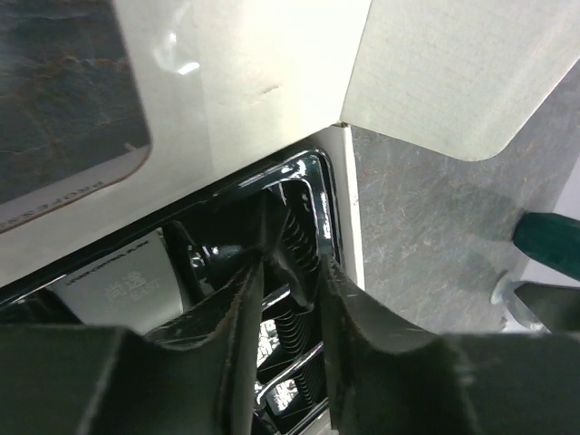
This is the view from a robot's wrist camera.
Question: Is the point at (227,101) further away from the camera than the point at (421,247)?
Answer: No

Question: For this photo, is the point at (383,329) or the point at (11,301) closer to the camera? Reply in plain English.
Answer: In the comparison between the point at (383,329) and the point at (11,301), the closer to the camera is the point at (383,329).

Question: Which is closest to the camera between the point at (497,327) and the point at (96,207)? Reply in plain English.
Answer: Depth-wise, of the point at (497,327) and the point at (96,207), the nearer is the point at (96,207).

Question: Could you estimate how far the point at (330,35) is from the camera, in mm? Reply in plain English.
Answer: The camera is separated from the point at (330,35) by 101 mm.

